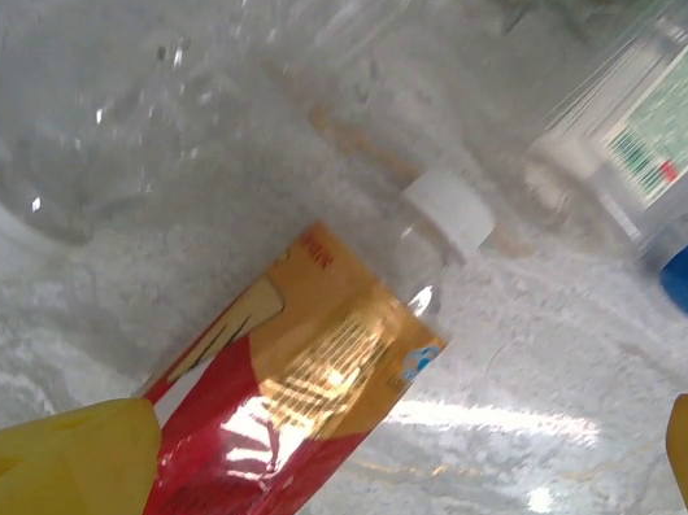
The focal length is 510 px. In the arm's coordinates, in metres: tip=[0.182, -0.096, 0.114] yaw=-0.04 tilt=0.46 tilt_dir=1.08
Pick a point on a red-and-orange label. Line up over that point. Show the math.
Red-and-orange label: pixel (295, 415)
Spot straight below the gripper: (372, 354)
Offset right in the image ≈ -0.021 m
Offset up in the image ≈ -0.016 m
Image right, in the arm's axes = (cos(yaw), sin(yaw)) = (cos(-0.04), sin(-0.04)) = (0.999, -0.040)
Image up, in the arm's axes = (-sin(yaw), cos(yaw)) = (0.040, 0.999)
Move = offset right × image right + offset up × image up = -0.021 × (0.999, -0.040) + (-0.016) × (0.040, 0.999) = (-0.022, -0.015) m
Goal = tip + move = (0.182, -0.096) + (-0.022, -0.015) = (0.160, -0.111) m
Distance to move = √((-0.022)² + (-0.015)²) = 0.027 m
Lined up already (within 0.02 m)? 0.027 ≥ 0.02, so no
